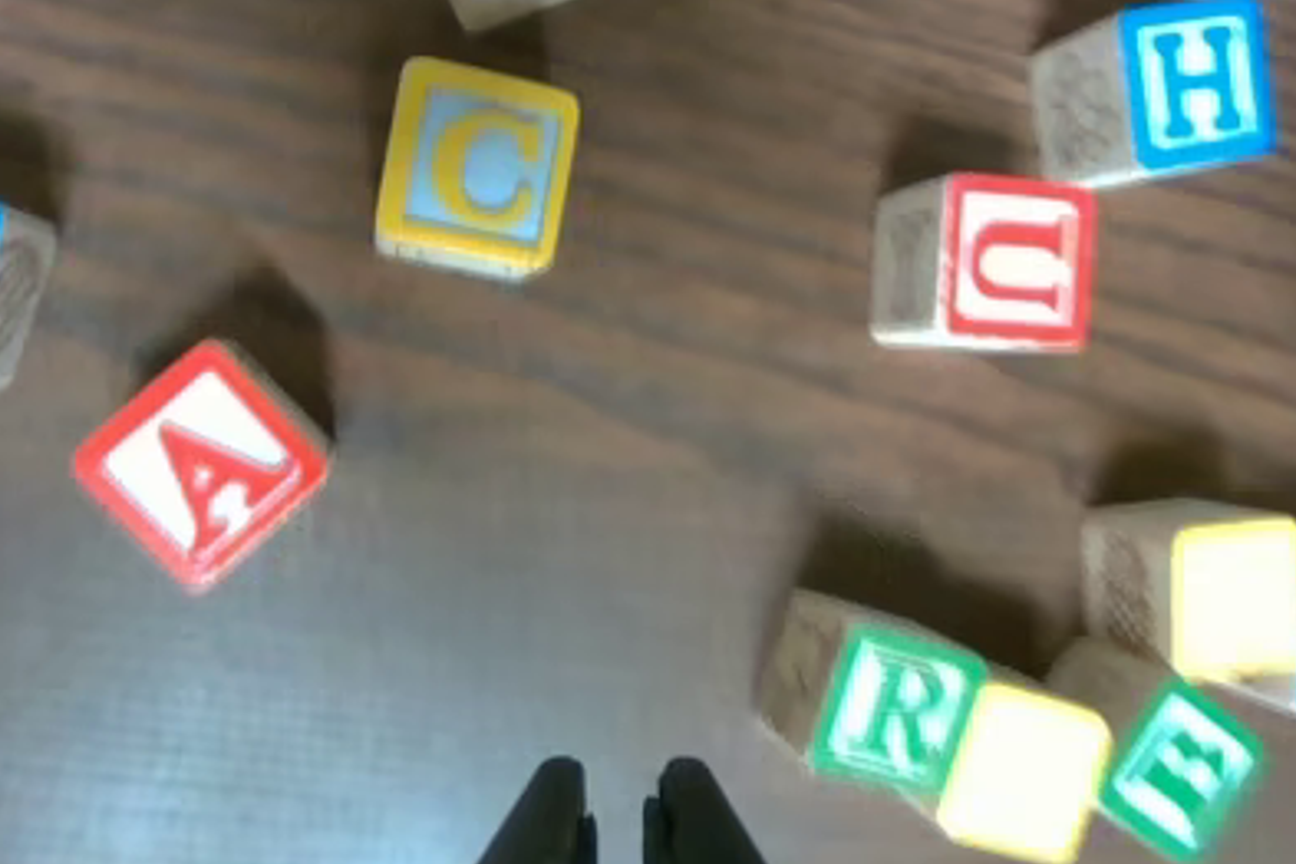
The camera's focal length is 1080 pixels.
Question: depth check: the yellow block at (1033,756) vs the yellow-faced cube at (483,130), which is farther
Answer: The yellow block.

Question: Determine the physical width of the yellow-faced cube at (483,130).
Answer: Roughly 0.029 m.

